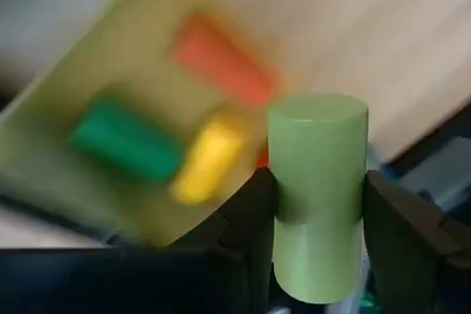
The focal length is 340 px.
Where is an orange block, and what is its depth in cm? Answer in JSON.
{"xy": [206, 52], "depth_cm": 18.4}
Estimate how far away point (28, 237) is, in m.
0.264
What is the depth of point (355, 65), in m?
0.251
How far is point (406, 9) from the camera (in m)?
0.235
